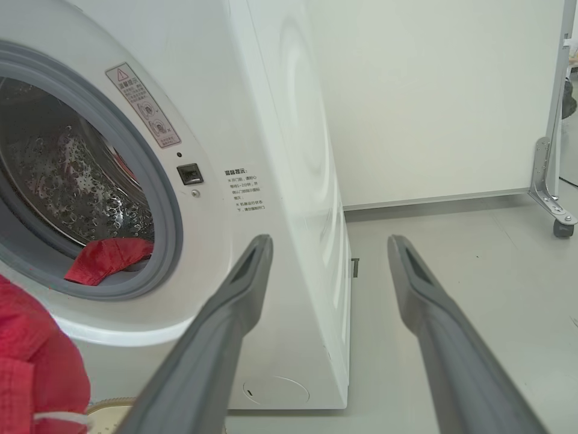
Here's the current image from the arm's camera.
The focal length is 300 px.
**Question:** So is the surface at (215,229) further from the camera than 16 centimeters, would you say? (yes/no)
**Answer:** yes

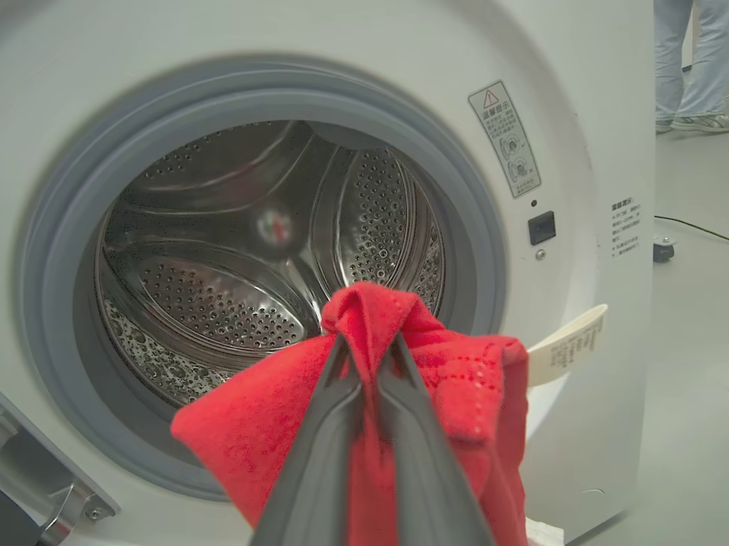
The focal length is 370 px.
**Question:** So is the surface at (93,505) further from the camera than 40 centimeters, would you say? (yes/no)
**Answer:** no

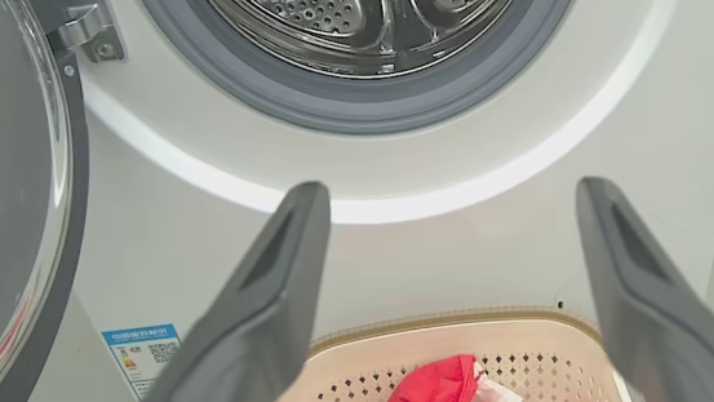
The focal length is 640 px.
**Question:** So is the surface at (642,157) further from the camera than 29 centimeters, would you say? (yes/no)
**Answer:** yes

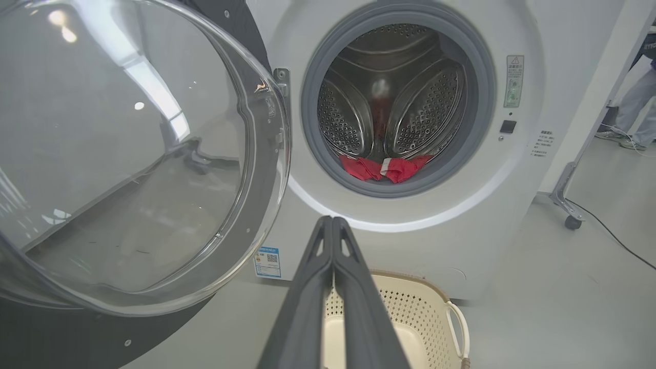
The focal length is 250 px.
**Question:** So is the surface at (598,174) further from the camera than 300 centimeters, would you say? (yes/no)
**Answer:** no

